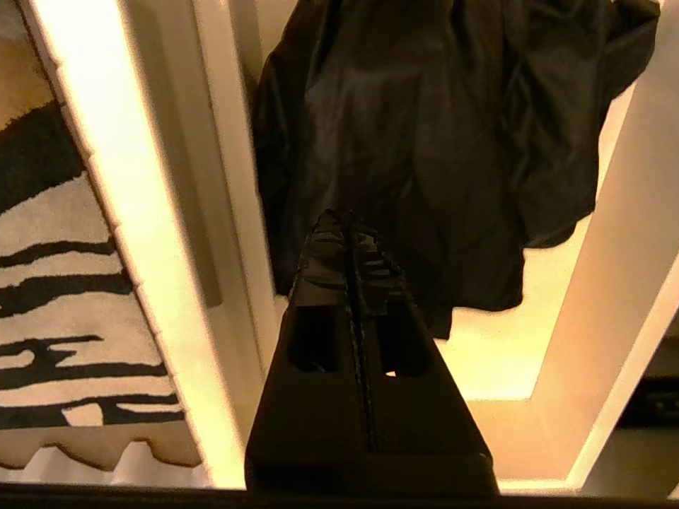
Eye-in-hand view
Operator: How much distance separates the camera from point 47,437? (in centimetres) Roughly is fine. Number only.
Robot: 79
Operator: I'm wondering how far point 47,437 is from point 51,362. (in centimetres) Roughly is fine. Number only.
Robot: 22
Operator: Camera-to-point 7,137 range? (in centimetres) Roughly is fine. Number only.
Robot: 49
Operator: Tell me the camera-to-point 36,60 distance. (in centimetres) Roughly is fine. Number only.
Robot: 45
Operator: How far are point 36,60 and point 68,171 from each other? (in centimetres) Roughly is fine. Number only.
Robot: 13
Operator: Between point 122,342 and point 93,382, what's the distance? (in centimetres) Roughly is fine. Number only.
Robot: 11
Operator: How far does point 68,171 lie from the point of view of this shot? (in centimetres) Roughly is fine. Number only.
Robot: 52
